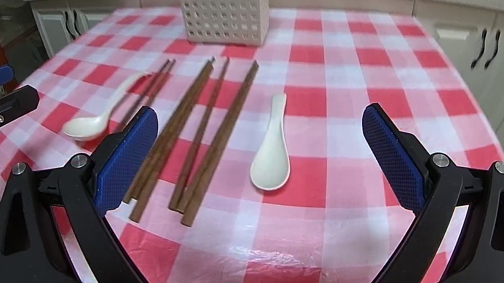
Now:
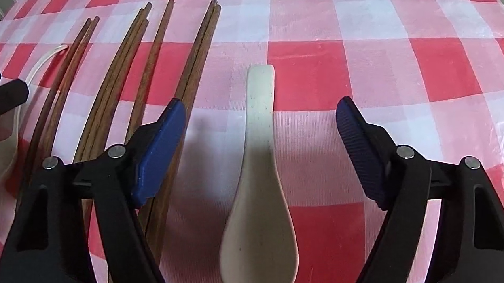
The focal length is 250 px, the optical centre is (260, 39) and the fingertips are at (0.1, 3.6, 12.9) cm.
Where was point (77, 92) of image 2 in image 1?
[163, 98]
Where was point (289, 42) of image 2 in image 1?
[296, 86]
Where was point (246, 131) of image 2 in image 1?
[269, 121]
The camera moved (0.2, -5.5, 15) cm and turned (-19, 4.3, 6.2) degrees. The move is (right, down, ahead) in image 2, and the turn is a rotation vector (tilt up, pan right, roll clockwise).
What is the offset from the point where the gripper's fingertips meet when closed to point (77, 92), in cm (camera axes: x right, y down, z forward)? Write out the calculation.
Match in image 1: (163, 98)
Lens distortion: too large to triangulate
Estimated depth: about 16.6 cm
Right of the camera: about -15.4 cm
Down from the camera: about 4.4 cm
From the fingertips = (right, down, depth) - fingertips = (-15.4, 4.4, 16.6) - (0.1, 3.6, 12.9) = (-15.5, 0.8, 3.7) cm
Would the fingertips close on that exact spot? no
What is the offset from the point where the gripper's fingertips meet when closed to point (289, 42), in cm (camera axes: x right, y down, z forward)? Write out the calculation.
Match in image 1: (296, 86)
Lens distortion: small
Without the rotation = (296, 86) rotated by (19, -4.3, -6.2) degrees = (277, -1)
Disparity in y = -1 - 42 = -43 px
Pixels from centre = -1 - 39 = -40 px
Depth = (focal length * move down - pixels from centre * move ahead) / disparity = (250 * (-5.5) - (-40) * 15) / (-43) = (-1375 - (-600)) / (-43) = -775 / (-43) = 18.0 cm
Right of the camera = (x - centre x) * depth / focal length = (289 - 260) * 18.0 / 250 = 2.1 cm
Down from the camera = (y - centre y) * depth / focal length = (42 - 39) * 18.0 / 250 = 0.2 cm
From the fingertips = (right, down, depth) - fingertips = (2.1, 0.2, 18.0) - (0.1, 3.6, 12.9) = (2.0, -3.4, 5.1) cm
Would the fingertips close on that exact spot? no
